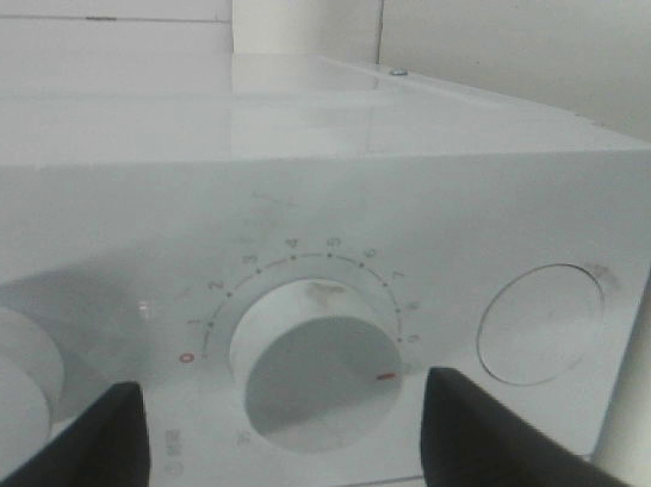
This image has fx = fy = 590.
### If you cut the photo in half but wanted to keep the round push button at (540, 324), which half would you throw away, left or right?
Left

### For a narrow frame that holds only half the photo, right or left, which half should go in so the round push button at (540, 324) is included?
Right

